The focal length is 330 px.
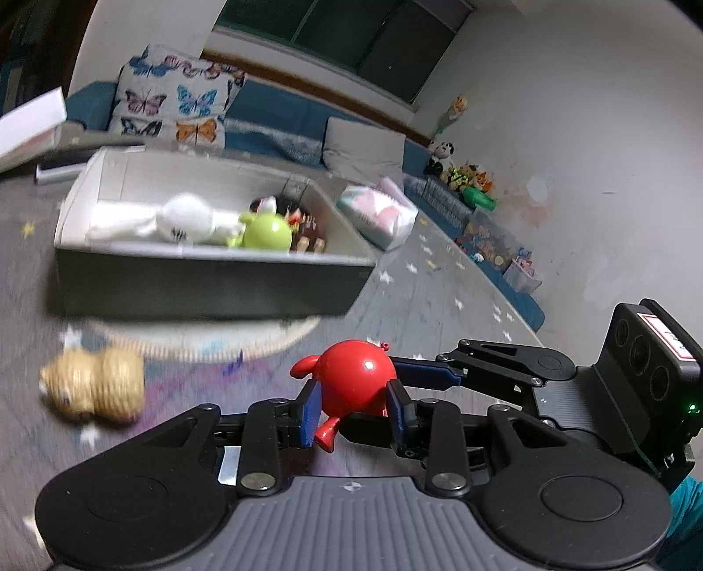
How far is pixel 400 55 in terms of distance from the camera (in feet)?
7.66

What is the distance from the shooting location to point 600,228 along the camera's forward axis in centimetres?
157.2

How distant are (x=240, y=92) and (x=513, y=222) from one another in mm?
1973

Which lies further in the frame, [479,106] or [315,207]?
[479,106]

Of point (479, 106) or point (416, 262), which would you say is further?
point (479, 106)

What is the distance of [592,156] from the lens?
60.81 inches

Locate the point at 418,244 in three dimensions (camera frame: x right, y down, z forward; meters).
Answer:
(0.129, -0.129, 0.637)

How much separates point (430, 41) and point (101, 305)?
3.43 metres

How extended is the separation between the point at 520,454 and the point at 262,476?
2.34 inches

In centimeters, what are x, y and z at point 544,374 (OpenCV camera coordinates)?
(12.3, 4.3, 18.2)

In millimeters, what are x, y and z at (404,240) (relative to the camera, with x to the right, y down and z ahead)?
(90, -121, 566)

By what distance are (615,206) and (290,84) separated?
2300 millimetres

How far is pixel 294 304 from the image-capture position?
29.8 cm

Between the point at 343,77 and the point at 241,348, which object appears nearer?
the point at 241,348

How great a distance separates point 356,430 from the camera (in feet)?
0.52

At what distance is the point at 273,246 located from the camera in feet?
0.99

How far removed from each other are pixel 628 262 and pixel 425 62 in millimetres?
2537

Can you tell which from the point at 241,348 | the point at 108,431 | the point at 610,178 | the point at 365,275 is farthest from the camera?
the point at 610,178

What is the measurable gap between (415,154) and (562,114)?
122.2cm

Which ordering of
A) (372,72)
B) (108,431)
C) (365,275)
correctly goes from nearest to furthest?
(108,431)
(365,275)
(372,72)

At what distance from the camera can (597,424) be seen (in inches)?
5.39

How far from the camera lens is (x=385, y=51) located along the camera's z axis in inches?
89.14

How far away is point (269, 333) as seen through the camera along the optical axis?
28.6cm
